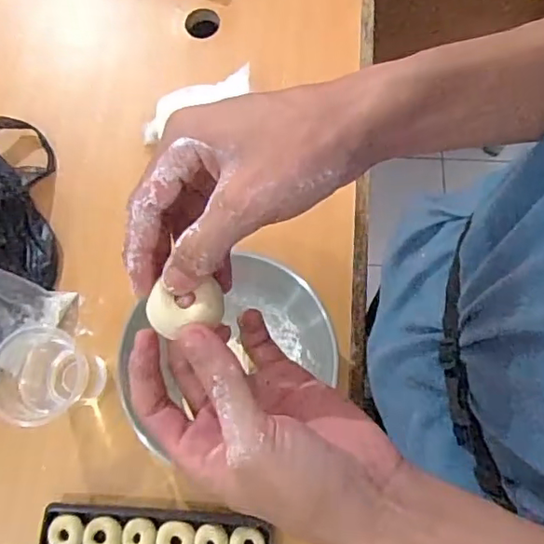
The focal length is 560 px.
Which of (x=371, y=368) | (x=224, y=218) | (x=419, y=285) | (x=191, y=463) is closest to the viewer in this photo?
(x=224, y=218)

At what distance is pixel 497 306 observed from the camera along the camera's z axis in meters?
0.337

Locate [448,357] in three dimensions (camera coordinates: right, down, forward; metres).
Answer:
(0.127, 0.059, 0.416)

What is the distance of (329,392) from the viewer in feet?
1.048

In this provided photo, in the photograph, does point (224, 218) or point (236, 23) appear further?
point (236, 23)

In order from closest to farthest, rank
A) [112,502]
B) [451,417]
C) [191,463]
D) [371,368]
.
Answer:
[191,463] < [451,417] < [371,368] < [112,502]

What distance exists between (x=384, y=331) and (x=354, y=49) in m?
0.444

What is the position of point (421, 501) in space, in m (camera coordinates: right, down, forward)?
(0.071, 0.107, 0.283)

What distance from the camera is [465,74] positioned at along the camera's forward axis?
0.877ft

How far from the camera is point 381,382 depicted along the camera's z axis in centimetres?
53.3

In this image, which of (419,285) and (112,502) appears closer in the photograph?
(419,285)

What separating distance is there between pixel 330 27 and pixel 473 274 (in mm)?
535

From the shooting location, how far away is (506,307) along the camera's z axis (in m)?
0.327

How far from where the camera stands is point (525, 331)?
0.310m

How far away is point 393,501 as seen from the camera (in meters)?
0.279

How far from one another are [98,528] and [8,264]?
300 mm

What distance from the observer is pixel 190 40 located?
768 millimetres

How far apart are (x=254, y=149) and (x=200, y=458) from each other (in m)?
0.156

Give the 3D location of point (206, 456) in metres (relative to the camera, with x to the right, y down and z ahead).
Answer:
(-0.033, 0.090, 0.290)

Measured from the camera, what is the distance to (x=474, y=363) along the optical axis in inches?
14.82

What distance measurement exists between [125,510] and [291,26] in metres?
0.654

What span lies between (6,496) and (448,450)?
480 mm

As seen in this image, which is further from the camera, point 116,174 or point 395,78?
point 116,174
